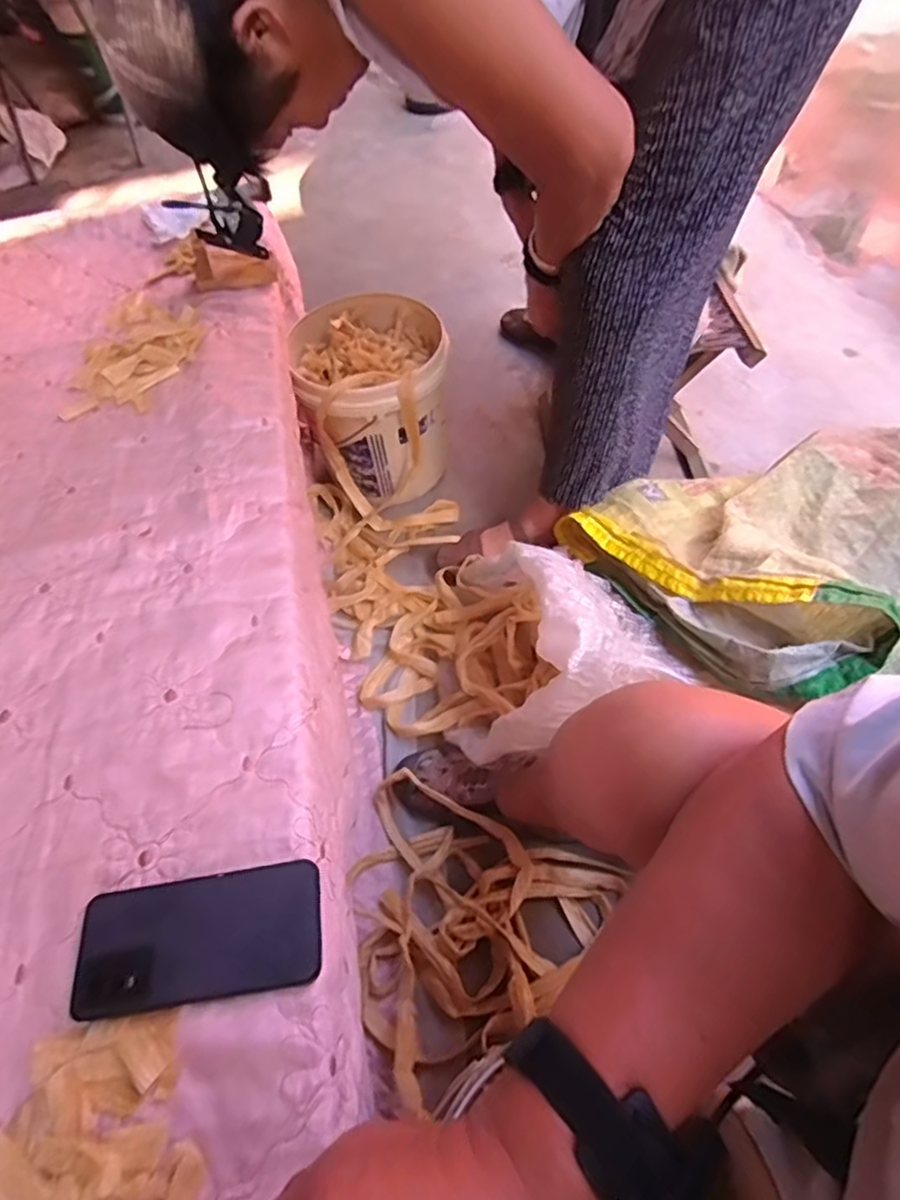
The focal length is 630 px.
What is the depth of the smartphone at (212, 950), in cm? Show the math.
Edge pixels: (76, 962), (321, 919)
Physical size parallel to the image plane ≈ 17.2 cm
Apparent size = √((321 - 76)² + (962 - 919)²) = 249 px
Distance from the camera = focal length · physical size / apparent size = 630 · 17.2 / 249 = 43.5 cm
